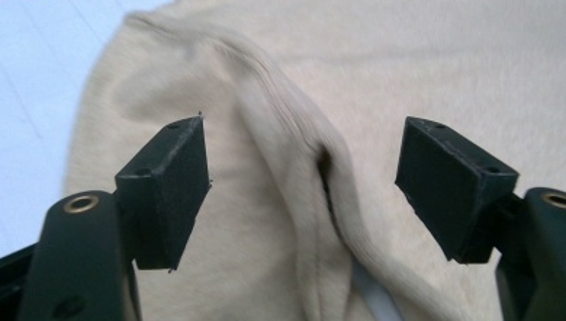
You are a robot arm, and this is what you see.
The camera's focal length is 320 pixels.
**Question:** Taking depth into account, what's the distance between the spot at pixel (140, 199) and the spot at pixel (334, 5)?
**Answer:** A straight line from the spot at pixel (140, 199) to the spot at pixel (334, 5) would be 11.2 inches long.

**Question:** From where this photo was taken, how far away is the spot at pixel (140, 199)?
**Answer:** The camera is separated from the spot at pixel (140, 199) by 2.9 inches.

**Question:** I'd like to know the distance between the spot at pixel (12, 71) and the spot at pixel (489, 3).
**Answer:** Taking depth into account, the spot at pixel (12, 71) and the spot at pixel (489, 3) are 16.4 inches apart.

